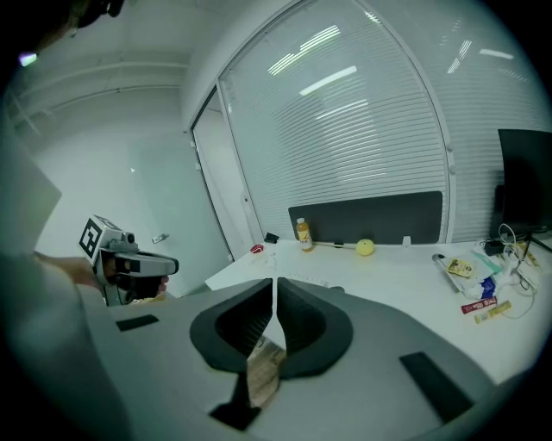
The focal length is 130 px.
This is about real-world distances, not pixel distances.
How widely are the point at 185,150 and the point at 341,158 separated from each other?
1.781m

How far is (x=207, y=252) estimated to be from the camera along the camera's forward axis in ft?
4.985

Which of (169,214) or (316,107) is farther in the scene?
(169,214)

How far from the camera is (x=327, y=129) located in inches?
19.18

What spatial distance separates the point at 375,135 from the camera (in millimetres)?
375

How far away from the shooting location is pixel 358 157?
0.451 meters

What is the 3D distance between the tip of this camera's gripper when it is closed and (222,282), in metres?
0.607

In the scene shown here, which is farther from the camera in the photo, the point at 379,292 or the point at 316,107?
the point at 316,107

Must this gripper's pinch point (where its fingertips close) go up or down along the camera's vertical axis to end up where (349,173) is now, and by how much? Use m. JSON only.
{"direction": "up", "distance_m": 0.246}

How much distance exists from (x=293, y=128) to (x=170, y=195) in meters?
1.490

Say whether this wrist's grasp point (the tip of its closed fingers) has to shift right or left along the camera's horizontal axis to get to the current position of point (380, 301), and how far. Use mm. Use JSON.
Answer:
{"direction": "right", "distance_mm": 300}

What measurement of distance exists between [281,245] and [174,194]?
1.390 metres

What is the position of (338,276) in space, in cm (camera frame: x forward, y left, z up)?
(43.5, -23.0, -21.4)

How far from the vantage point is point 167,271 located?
165 millimetres

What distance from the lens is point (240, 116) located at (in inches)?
30.81

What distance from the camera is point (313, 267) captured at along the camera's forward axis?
53.0 cm

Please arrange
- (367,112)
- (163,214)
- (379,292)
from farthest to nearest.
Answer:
(163,214) > (367,112) > (379,292)

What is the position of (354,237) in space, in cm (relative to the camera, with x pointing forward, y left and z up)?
(55.8, -36.4, -8.9)

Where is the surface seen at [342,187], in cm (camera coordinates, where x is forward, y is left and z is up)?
(53.9, -29.6, 14.0)

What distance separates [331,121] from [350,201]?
35.6 centimetres

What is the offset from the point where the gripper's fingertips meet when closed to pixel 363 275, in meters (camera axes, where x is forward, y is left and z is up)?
(0.284, -0.314, -0.148)

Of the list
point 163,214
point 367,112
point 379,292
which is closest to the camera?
point 379,292

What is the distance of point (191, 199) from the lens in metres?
1.415

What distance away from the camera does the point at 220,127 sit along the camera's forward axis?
64.24 inches

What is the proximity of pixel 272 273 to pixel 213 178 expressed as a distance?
5.192ft

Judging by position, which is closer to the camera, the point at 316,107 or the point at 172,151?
the point at 316,107

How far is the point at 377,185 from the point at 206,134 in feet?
6.714
